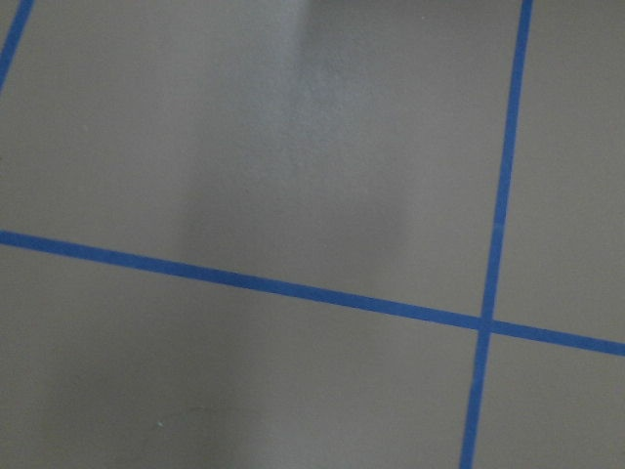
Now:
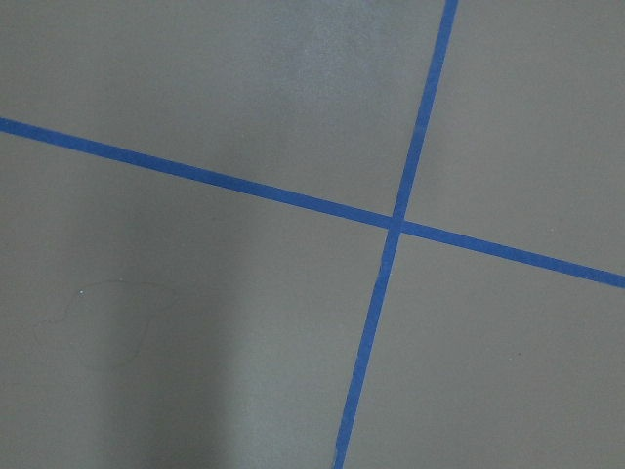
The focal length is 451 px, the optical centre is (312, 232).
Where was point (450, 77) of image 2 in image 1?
[521, 175]
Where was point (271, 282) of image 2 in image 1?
[365, 396]
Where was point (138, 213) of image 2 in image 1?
[222, 331]
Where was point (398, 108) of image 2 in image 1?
[475, 208]
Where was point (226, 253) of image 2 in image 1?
[315, 368]
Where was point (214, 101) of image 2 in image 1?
[295, 210]
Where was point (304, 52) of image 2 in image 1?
[380, 158]
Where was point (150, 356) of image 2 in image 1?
out of view
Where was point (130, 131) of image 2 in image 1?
[212, 246]
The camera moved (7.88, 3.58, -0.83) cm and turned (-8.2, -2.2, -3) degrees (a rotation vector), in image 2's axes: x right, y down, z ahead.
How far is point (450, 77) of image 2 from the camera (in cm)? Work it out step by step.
Match in image 1: (521, 175)
Lens distortion: small
Corrected for the turn = (521, 175) rotated by (8.2, 2.2, 3) degrees = (553, 118)
Shift in x = 553 - 450 = 103 px
Pixels from centre = 553 - 312 = 241 px
Depth = (focal length * move right - pixels from centre * move ahead) / shift = (451 * 7.88 - 241 * (-0.83)) / 103 = (3553.88 - (-200.03)) / 103 = 3753.91 / 103 = 36.4 cm
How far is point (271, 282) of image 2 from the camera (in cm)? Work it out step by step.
Match in image 1: (365, 396)
Lens distortion: small
Corrected for the turn = (365, 396) rotated by (8.2, 2.2, 3) degrees = (373, 330)
Shift in x = 373 - 271 = 102 px
Pixels from centre = 373 - 312 = 61 px
Depth = (focal length * move right - pixels from centre * move ahead) / shift = (451 * 7.88 - 61 * (-0.83)) / 102 = (3553.88 - (-50.63)) / 102 = 3604.51 / 102 = 35.3 cm
